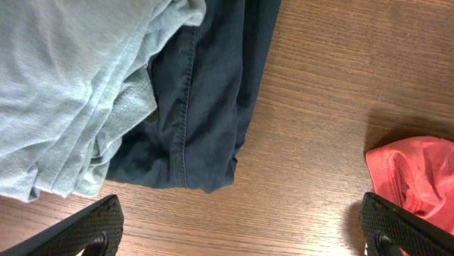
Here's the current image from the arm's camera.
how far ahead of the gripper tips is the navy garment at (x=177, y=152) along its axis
Approximately 0.082 m.
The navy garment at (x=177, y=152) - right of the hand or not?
No.
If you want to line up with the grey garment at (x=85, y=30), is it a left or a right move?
Left.
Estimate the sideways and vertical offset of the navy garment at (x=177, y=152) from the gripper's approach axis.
Left: 0.048 m; down: 0.029 m.
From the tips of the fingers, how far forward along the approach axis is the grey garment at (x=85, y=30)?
Approximately 0.055 m.
